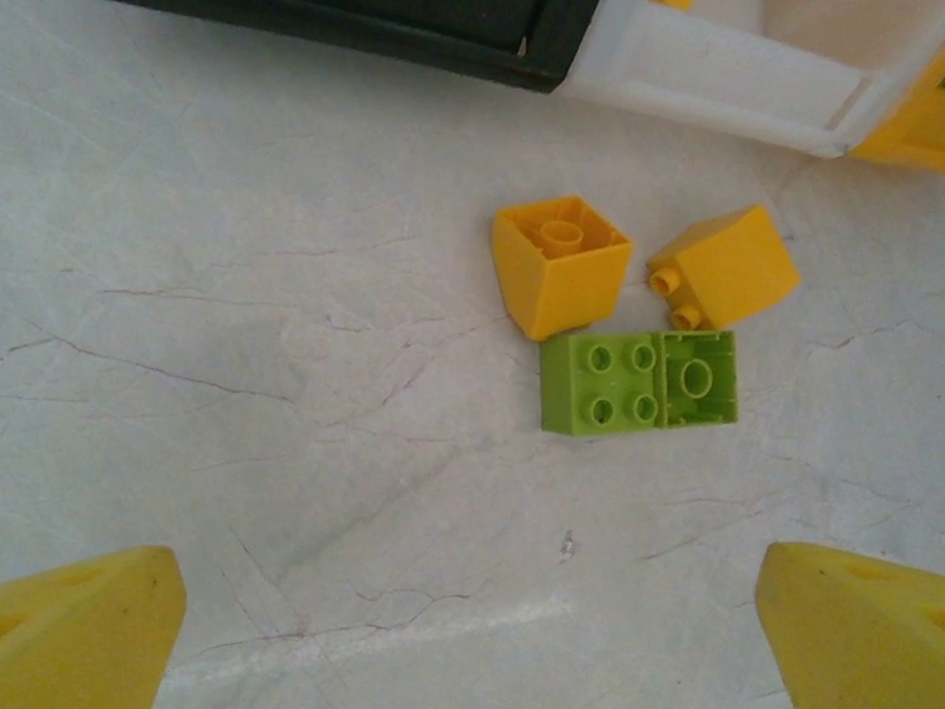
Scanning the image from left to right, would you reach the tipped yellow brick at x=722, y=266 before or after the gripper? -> after
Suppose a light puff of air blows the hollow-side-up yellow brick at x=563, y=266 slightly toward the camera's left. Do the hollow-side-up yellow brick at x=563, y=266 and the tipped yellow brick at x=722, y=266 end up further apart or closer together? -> further apart
